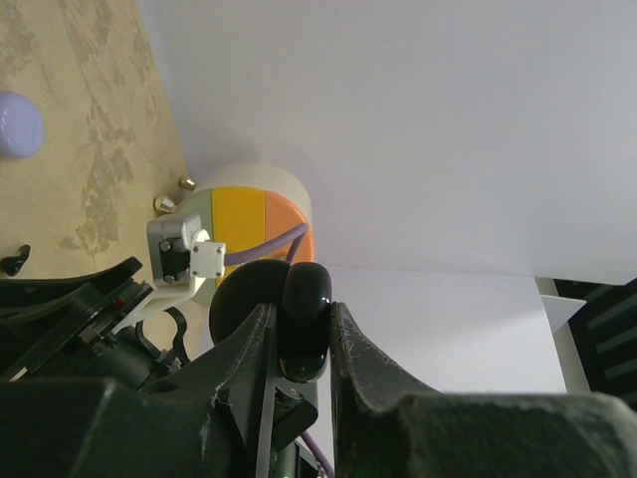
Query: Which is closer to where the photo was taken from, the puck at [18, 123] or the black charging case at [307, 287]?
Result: black charging case
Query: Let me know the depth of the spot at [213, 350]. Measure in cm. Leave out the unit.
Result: 9.4
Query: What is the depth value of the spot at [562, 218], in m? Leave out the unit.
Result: 0.904
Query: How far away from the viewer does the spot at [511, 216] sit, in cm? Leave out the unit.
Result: 90.2
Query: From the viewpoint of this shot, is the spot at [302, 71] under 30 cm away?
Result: No.
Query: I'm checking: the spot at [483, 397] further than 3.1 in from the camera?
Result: No.
